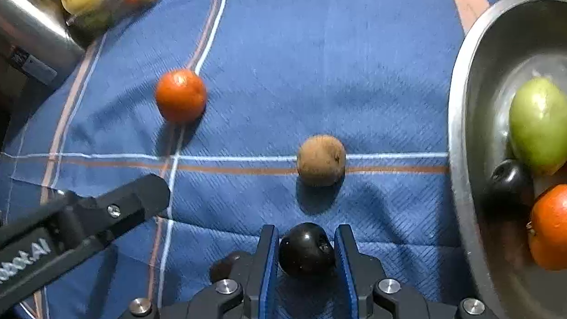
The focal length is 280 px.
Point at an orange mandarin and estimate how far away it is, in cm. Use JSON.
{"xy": [180, 95], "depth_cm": 16.4}
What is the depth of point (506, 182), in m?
0.10
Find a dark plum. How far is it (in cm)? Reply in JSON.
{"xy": [306, 250], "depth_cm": 11.8}
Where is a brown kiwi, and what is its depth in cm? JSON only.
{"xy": [321, 160], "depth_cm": 13.3}
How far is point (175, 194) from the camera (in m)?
0.17
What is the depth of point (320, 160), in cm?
13.3
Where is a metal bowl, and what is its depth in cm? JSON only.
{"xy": [480, 65], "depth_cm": 11.8}
